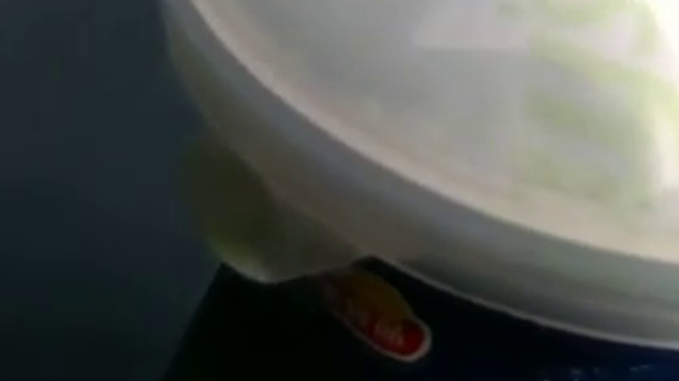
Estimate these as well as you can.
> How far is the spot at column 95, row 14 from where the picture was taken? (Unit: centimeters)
About 31.1 cm
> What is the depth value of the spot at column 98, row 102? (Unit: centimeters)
About 28.5 cm
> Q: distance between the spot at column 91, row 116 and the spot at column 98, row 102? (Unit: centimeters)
About 0.6 cm
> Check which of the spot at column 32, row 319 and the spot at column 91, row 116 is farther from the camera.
The spot at column 91, row 116
